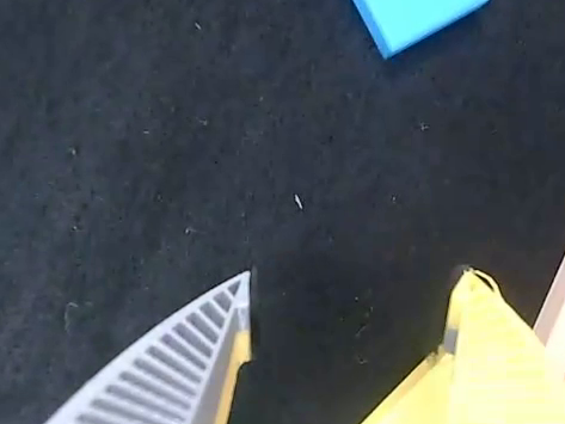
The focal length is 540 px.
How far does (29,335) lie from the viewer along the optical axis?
14.5cm

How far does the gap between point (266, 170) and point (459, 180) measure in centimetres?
5.6

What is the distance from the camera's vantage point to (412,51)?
0.16m

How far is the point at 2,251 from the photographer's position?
0.472ft

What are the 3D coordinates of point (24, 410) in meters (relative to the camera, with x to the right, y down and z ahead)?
(-0.068, 0.052, 0.144)

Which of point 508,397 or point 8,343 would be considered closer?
point 508,397

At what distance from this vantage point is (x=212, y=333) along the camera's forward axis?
0.11m

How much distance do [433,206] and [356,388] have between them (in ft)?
0.18

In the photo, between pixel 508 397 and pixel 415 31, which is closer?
pixel 508 397

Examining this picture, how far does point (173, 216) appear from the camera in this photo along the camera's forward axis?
0.15 m

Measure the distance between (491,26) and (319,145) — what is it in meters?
0.06

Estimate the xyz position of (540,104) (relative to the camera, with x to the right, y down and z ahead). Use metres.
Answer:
(0.076, -0.032, 0.161)

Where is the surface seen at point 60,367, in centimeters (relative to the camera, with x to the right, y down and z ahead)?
(-5.9, 4.1, 14.5)

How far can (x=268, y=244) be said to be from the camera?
0.498 feet

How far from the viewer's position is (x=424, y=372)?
0.15m

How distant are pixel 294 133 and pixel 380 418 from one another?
0.273ft

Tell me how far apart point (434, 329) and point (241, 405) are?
0.192ft

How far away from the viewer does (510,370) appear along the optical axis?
0.10 m

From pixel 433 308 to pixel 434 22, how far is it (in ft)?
0.26

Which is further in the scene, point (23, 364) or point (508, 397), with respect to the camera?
point (23, 364)

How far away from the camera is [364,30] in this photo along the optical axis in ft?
0.51
